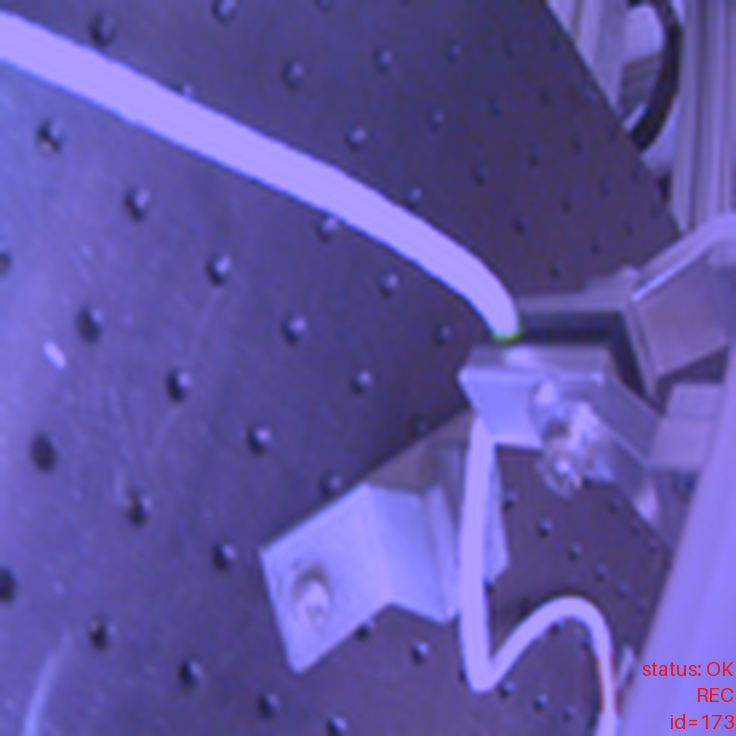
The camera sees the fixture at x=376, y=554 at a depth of 17.4 cm.
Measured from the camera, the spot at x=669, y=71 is 52.3 cm away.
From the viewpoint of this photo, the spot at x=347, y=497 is 16.9 cm away.
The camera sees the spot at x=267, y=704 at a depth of 15.7 cm.
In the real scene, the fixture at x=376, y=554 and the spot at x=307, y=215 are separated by 7.6 cm, point to point.
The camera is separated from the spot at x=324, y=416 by 16.8 cm.
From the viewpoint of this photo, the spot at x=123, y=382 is 13.5 cm away.
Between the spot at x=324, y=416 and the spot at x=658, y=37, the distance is 116.8 cm.
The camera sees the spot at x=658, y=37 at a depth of 103.9 cm.
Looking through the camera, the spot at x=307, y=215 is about 16.6 cm away.
